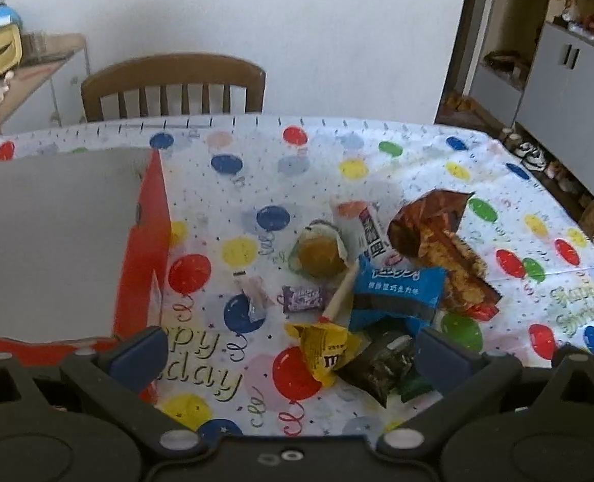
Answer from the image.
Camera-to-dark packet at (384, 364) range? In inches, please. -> 10.8 inches
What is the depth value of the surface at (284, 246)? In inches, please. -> 15.9 inches
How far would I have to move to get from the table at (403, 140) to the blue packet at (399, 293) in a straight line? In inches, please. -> 14.8 inches
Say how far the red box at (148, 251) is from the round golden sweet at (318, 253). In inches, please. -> 6.1 inches
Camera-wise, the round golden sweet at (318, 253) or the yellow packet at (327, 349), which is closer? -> The yellow packet
